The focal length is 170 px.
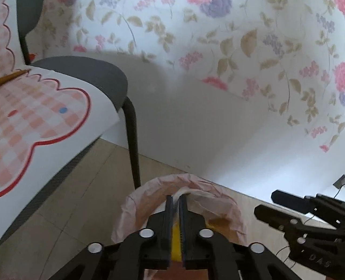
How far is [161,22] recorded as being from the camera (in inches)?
14.90

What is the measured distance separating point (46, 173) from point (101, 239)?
0.46 m

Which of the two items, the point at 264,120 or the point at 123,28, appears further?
the point at 264,120

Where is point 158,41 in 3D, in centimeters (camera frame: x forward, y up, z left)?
(41.6, 28.6, 4.0)

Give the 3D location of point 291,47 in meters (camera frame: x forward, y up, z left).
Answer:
(0.308, 0.263, -0.317)

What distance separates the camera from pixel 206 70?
17.15 inches

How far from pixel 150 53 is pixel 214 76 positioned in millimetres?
197

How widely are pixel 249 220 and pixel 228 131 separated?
43.5 cm

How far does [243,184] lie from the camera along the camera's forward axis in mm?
678

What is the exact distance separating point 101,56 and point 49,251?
26.95 inches

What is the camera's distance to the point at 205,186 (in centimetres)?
35.1

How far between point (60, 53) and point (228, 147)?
77.1cm

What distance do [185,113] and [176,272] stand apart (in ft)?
1.54

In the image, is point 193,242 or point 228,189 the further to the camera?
point 228,189

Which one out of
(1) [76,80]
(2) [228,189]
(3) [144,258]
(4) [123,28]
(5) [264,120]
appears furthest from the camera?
(2) [228,189]

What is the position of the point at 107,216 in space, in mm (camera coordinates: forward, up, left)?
(501, -261, 231)

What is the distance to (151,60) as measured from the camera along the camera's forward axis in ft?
1.51

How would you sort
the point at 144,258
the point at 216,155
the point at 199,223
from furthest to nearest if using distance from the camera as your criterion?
the point at 216,155, the point at 199,223, the point at 144,258

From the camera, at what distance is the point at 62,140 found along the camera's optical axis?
0.431 ft

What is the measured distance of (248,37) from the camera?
0.34m

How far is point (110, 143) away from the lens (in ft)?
2.45

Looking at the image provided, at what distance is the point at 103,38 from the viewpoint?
0.44 metres

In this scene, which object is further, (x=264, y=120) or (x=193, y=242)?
(x=264, y=120)
